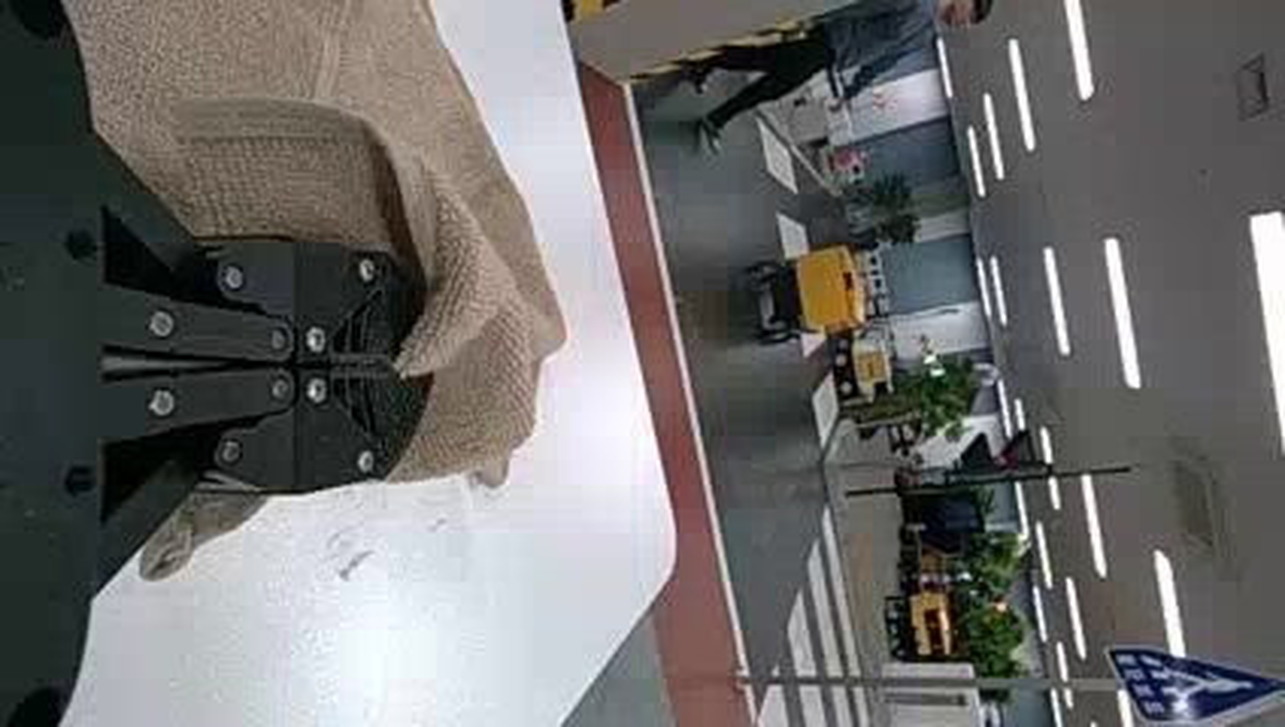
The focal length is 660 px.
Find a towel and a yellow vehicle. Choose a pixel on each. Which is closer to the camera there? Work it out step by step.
Towel: at (328, 89), depth ≈ 28.1 cm
Yellow vehicle: at (810, 289), depth ≈ 466.0 cm
Comparison: 28.1 < 466.0
Closer: towel
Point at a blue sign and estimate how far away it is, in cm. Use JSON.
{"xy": [1183, 689], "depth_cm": 237.6}
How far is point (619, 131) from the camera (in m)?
2.920
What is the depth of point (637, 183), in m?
3.030
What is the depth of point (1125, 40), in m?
4.479
